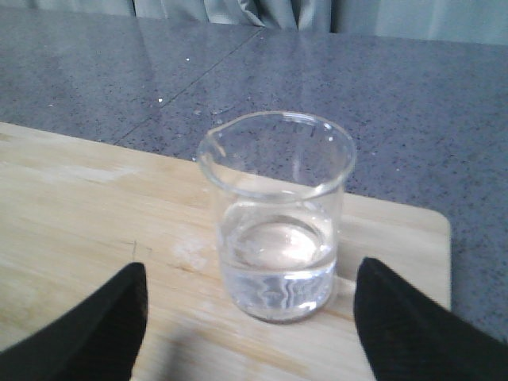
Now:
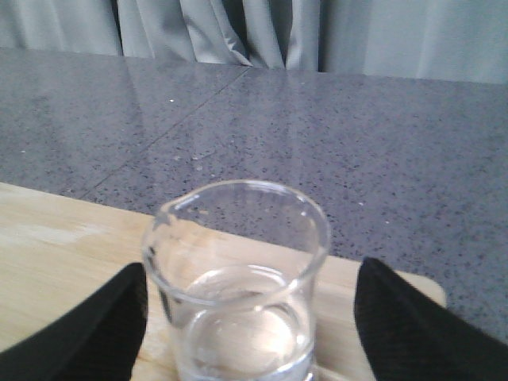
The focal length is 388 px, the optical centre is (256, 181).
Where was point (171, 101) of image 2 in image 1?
[187, 60]
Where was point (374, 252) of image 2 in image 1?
[385, 195]
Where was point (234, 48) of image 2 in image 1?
[247, 9]
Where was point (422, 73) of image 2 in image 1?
[433, 35]
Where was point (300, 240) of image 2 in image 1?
[330, 161]
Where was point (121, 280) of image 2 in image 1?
on the gripper
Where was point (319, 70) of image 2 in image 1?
[331, 31]
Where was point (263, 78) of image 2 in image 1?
[276, 38]
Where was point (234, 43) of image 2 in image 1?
[247, 3]
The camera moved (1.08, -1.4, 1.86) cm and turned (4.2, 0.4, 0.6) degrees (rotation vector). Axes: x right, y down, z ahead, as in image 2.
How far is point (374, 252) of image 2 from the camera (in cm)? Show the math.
Match in image 1: (385, 195)
Lens distortion: small
With the camera's turn undone = (385, 195) rotated by (-4.2, -0.4, -0.6) degrees = (383, 222)
Shift in y = 222 - 252 = -30 px
Pixels from centre = 222 - 181 = 41 px
Depth = (focal length * move down - pixels from centre * move ahead) / shift = (388 * (-1.4) - 41 * 1.86) / (-30) = (-543.2 - 76.26) / (-30) = -619.46 / (-30) = 20.6 cm
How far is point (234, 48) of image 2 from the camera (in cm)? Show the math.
Match in image 1: (247, 9)
Lens distortion: small
With the camera's turn undone = (247, 9) rotated by (-4.2, -0.4, -0.6) degrees = (243, 42)
Shift in x = 243 - 234 = 9 px, too small to triangulate
Estimated depth ~ 49.1 cm
